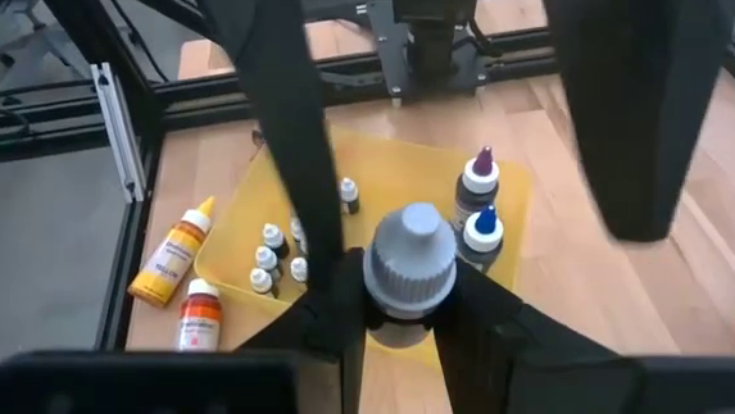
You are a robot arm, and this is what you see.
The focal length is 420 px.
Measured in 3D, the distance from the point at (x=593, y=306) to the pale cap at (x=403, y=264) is 35.7cm.
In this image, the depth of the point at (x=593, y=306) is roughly 36.6cm.
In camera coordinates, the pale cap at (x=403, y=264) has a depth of 7.5cm.
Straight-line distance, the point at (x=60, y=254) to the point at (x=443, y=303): 174.2cm.
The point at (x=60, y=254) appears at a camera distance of 143.5cm.
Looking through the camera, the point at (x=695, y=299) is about 36.4cm away.
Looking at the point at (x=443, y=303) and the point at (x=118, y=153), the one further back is the point at (x=118, y=153).
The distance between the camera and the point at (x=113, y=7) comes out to 43.7cm.
